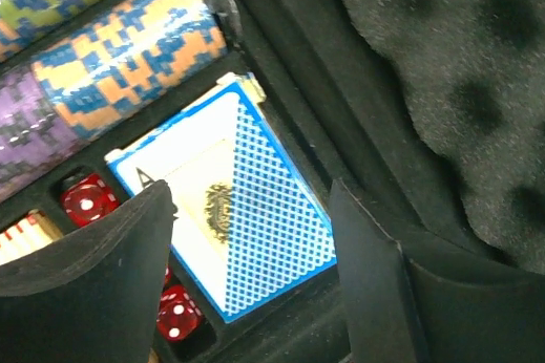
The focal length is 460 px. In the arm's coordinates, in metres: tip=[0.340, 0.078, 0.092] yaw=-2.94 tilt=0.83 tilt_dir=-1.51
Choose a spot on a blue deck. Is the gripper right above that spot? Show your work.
Blue deck: at (253, 158)
Going straight down, the gripper lands at: (223, 169)
Error right in the image ≈ 0.012 m
Error up in the image ≈ 0.005 m
Image right, in the arm's axes = (cos(yaw), sin(yaw)) = (cos(-2.94), sin(-2.94)) = (-0.980, -0.200)
Image up, in the arm's axes = (-sin(yaw), cos(yaw)) = (0.200, -0.980)
Move = error right × image right + error up × image up = 0.012 × (-0.980, -0.200) + 0.005 × (0.200, -0.980) = (-0.011, -0.007) m
Target = tip + move = (0.340, 0.078) + (-0.011, -0.007) = (0.329, 0.071) m
Length of the move = √((-0.011)² + (-0.007)²) = 0.013 m
Lined up (within 0.02 m)? 0.013 < 0.02, so yes
